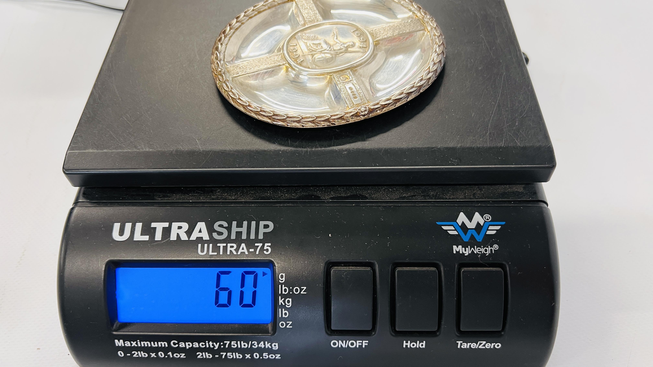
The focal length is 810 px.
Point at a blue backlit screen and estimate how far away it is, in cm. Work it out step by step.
Pixel: (195, 294)
Edges: (115, 294), (272, 294)
Size in pixels = 272 - 115 = 157 px
Actual size ≈ 7.3 cm
Depth = focal length * actual size / size in pixels = 810 * 7.3 / 157 = 37.7 cm
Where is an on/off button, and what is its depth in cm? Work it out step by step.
Pixel: (351, 298)
Edges: (351, 266), (352, 330)
Size in pixels = sqrt((352 - 351)^2 + (330 - 266)^2) = 64 px
Actual size ≈ 2.9 cm
Depth = focal length * actual size / size in pixels = 810 * 2.9 / 64 = 36.7 cm
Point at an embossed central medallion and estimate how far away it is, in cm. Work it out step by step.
Pixel: (328, 47)
Edges: (283, 53), (373, 42)
Size in pixels = sqrt((373 - 283)^2 + (53 - 42)^2) = 91 px
Actual size ≈ 4.7 cm
Depth = focal length * actual size / size in pixels = 810 * 4.7 / 91 = 41.8 cm
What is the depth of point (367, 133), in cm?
38.6
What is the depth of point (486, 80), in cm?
40.8
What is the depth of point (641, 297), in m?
0.46
